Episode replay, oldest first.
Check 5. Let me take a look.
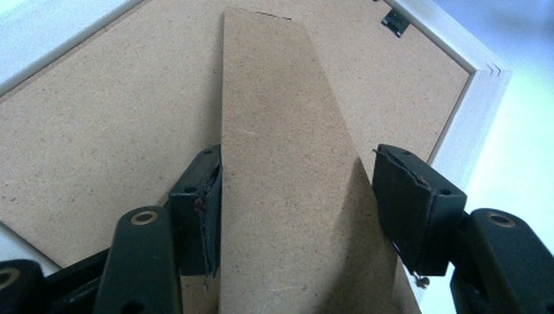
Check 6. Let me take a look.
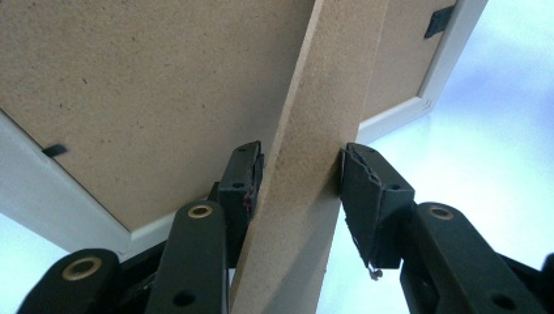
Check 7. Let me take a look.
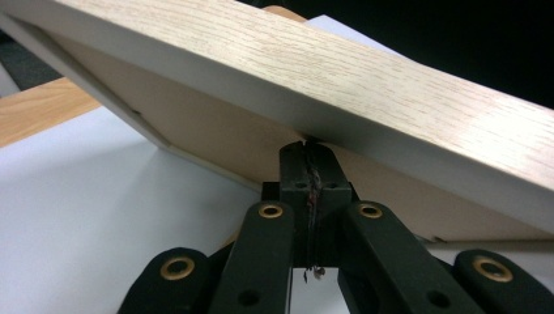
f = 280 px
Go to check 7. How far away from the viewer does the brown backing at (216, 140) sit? The camera is 20 cm from the brown backing at (216, 140).
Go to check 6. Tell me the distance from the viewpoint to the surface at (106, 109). 11 cm from the camera.
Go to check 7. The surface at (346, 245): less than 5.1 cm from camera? no
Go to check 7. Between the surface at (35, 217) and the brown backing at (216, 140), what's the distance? It comes to 16 cm.
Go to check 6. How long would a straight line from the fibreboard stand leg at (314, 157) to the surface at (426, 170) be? Best guess: 15 cm.
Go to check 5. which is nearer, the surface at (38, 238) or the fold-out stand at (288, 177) That's the fold-out stand at (288, 177).
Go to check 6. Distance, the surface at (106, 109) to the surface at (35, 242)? My estimate is 12 cm.
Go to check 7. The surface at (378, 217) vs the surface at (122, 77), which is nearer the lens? The surface at (378, 217), it seems.
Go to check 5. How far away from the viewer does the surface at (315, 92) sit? Approximately 11 cm.
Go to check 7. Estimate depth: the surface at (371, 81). The depth is 8 cm.
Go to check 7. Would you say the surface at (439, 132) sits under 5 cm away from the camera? no
